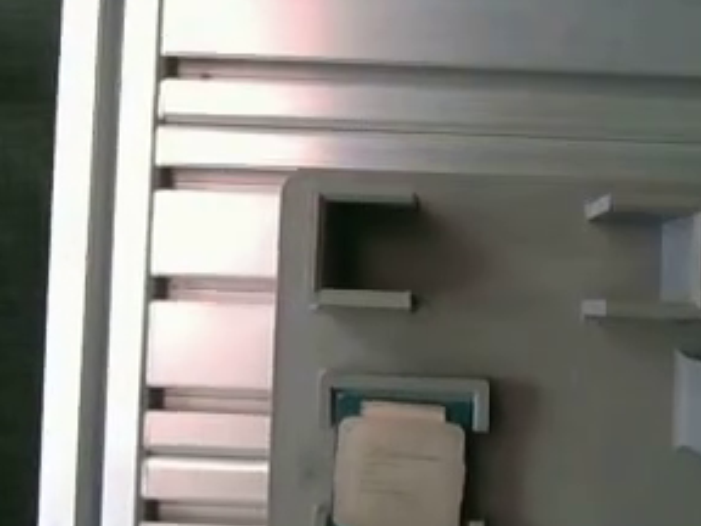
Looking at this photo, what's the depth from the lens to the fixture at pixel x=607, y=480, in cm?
I'd estimate 33.5 centimeters.
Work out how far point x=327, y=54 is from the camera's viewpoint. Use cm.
The camera is 35.2 centimeters from point x=327, y=54.
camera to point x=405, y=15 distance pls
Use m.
Looks like 0.350 meters.
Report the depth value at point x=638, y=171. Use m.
About 0.344 meters from the camera.
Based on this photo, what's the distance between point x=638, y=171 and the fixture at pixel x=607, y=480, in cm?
It comes to 11.1 centimeters.
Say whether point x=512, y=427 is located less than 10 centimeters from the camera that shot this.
no
